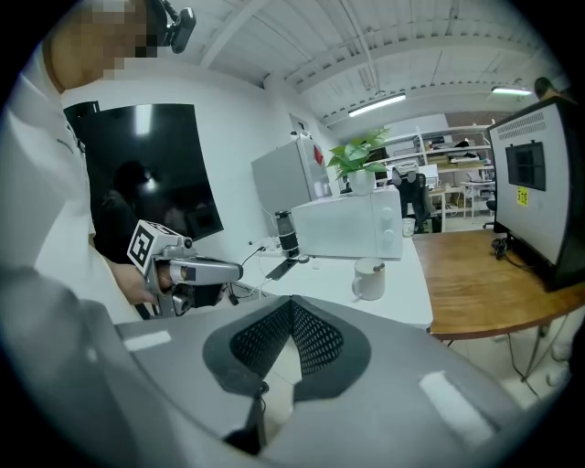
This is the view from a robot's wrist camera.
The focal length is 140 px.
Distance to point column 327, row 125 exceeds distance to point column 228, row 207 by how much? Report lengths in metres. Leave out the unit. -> 2.044
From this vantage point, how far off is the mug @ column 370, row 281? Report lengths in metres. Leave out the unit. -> 0.313
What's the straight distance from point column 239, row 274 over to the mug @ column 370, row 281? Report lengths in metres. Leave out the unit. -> 0.309
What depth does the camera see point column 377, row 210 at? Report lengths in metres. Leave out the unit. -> 0.433
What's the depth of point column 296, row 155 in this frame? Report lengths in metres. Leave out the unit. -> 0.978
